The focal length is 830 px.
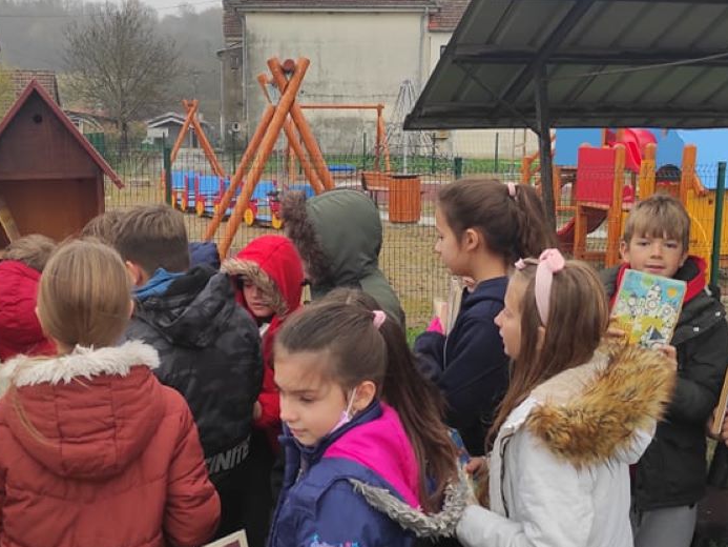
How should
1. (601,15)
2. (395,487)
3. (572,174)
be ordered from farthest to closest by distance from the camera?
1. (572,174)
2. (601,15)
3. (395,487)

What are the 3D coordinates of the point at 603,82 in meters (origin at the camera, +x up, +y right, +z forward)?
(1.28, 1.60, 5.73)

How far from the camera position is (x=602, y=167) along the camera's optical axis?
11.6 m

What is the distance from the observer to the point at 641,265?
3.04 metres

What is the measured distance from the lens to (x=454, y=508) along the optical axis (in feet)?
6.16

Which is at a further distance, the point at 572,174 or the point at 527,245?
the point at 572,174

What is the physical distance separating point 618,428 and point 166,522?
1.16m

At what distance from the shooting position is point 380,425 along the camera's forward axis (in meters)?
1.84

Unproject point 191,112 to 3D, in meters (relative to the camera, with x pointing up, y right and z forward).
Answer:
(3.61, -3.86, 18.52)

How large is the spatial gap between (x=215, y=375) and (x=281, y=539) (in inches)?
29.4

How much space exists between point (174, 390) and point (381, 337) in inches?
24.3

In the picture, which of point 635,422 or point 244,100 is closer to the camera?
point 635,422

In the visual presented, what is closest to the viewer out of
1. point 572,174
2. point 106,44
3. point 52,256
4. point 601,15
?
point 52,256

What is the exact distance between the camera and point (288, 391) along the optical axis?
6.08 feet

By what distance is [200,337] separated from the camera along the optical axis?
2331 mm

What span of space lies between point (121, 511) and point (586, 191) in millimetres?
10691

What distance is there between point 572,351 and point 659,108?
455cm

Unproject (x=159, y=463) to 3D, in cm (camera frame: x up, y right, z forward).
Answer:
(-48, -52, 209)

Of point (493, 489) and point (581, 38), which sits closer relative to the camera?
point (493, 489)

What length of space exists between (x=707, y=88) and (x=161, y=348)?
196 inches

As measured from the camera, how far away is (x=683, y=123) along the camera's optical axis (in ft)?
20.8

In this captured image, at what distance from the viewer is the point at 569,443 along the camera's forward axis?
1.89m

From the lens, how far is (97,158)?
3.82 meters
